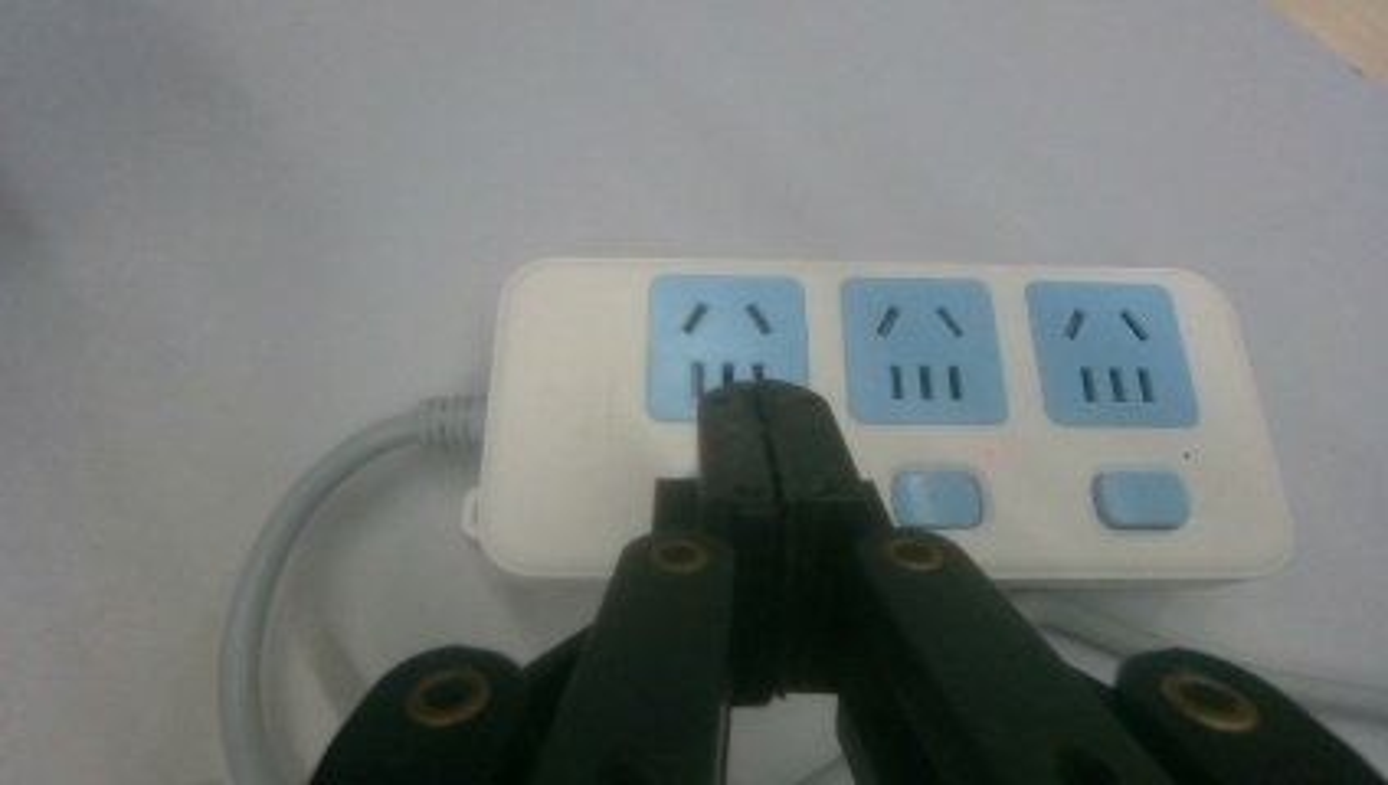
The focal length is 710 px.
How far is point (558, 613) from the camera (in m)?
0.162
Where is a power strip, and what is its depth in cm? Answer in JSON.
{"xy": [1039, 390], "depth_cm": 15.2}
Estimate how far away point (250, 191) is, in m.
0.197
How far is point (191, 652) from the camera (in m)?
0.158
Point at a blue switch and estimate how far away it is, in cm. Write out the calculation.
Location: (1140, 498)
Endpoints: (1095, 500), (1186, 500)
Span in pixels = 1186 - 1095 = 91 px
Real span: about 1.9 cm
Distance = focal length * real span / span in pixels = 710 * 1.9 / 91 = 14.8 cm
